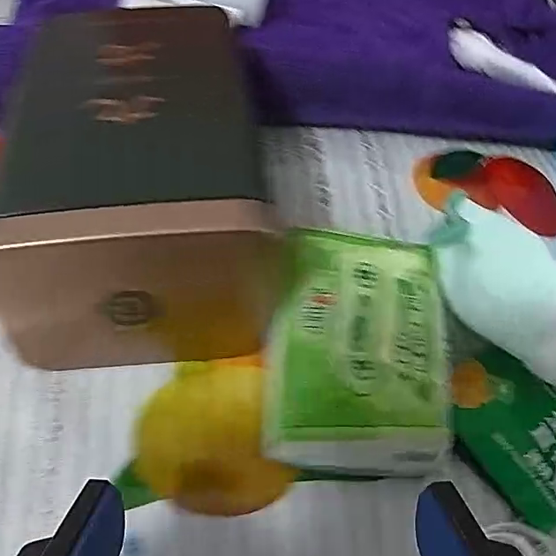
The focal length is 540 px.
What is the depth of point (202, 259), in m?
0.130
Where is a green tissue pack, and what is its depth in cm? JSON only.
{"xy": [359, 377], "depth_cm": 14.6}
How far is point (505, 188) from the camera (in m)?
0.235
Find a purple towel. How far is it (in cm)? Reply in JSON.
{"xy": [325, 30], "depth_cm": 27.8}
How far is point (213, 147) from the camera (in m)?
0.134
